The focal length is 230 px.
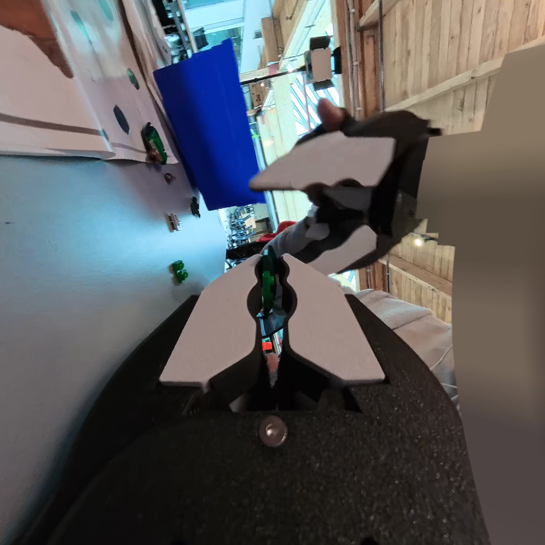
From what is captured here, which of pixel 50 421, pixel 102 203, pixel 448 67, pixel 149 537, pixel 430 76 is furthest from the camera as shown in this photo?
pixel 430 76

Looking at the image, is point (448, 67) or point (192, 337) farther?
point (448, 67)

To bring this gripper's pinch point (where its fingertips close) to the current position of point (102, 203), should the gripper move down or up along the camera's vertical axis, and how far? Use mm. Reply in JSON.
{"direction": "up", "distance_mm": 25}

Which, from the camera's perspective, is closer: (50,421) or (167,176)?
(50,421)

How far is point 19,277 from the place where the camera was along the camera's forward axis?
0.06 metres

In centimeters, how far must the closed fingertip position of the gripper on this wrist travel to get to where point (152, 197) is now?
11.5

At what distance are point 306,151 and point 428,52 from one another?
410.0 cm

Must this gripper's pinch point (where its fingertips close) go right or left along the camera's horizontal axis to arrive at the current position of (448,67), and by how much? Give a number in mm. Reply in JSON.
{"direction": "right", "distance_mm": 1969}

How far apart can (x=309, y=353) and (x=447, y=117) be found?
3.85 metres

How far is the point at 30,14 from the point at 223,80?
26.7 centimetres

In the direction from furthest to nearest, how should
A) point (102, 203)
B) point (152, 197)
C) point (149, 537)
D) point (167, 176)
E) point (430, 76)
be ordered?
point (430, 76) > point (167, 176) > point (152, 197) > point (102, 203) > point (149, 537)

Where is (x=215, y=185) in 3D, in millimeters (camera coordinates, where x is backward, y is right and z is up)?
(-373, -93, 142)

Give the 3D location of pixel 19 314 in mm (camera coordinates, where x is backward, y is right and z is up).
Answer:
(-60, -66, -11)

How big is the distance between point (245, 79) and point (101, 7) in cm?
614.2

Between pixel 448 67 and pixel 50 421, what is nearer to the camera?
pixel 50 421

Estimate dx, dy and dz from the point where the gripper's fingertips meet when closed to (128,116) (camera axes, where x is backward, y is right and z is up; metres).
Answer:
(-0.030, -0.110, 0.109)

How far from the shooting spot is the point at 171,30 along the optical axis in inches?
113.64

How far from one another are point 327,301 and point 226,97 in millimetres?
335

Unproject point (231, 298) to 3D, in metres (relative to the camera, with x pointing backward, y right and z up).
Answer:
(-0.094, -0.017, -0.011)

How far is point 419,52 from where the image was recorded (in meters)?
2.85

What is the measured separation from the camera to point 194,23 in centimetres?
443.2

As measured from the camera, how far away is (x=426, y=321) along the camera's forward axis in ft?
1.14

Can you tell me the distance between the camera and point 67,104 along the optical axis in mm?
89

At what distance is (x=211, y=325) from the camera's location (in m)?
0.08

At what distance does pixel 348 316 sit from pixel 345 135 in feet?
0.31

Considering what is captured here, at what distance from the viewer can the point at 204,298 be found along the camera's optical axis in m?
0.09

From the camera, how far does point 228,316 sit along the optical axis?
8.5cm
